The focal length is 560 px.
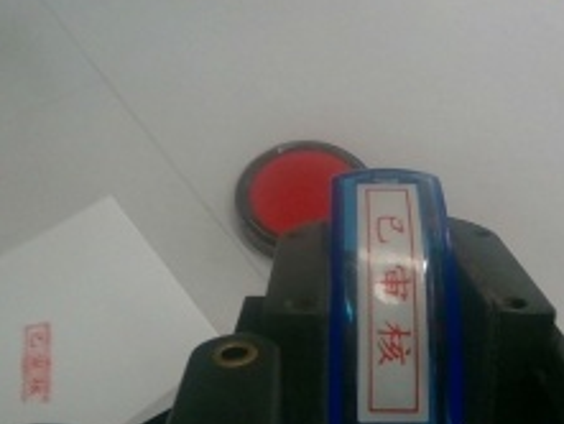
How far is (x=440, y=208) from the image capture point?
0.096m

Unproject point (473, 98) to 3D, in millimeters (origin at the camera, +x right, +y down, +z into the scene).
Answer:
(114, -67, 322)

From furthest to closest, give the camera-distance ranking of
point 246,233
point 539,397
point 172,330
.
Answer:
point 246,233
point 172,330
point 539,397

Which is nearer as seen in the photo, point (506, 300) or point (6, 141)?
point (506, 300)

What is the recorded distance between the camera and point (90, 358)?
23.7cm

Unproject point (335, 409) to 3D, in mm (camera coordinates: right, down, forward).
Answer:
(8, 31, 85)

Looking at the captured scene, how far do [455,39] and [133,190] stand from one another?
8.78 inches

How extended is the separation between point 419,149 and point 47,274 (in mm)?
197

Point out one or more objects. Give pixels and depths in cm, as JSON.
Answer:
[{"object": "blue stamp", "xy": [394, 312], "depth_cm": 8.7}]

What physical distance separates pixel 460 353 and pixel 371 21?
323 millimetres

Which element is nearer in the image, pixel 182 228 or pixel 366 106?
pixel 182 228

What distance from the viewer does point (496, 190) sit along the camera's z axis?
281 mm

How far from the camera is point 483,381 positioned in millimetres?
75

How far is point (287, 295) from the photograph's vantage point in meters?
0.081

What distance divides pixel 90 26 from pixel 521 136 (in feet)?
0.908

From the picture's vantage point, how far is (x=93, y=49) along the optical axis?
359mm

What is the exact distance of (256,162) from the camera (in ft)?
0.926

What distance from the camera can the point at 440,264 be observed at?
0.089 meters
